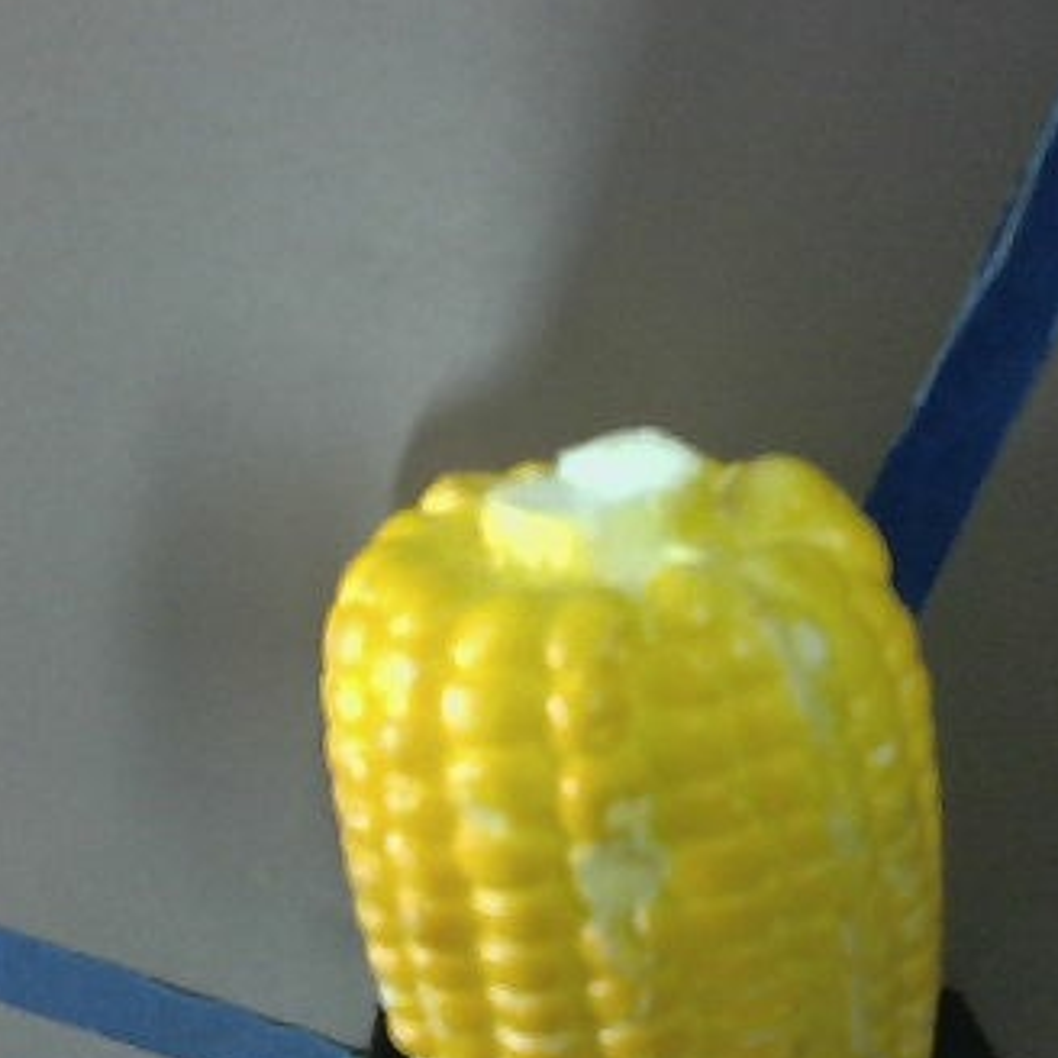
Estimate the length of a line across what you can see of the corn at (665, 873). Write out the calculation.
Real span ~ 4.9 cm
Endpoints: (356, 894), (935, 855)
Apparent span = sqrt((935 - 356)**2 + (894 - 855)**2) = 580 px
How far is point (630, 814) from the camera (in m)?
0.113
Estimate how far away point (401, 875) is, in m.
0.121
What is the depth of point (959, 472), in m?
0.147
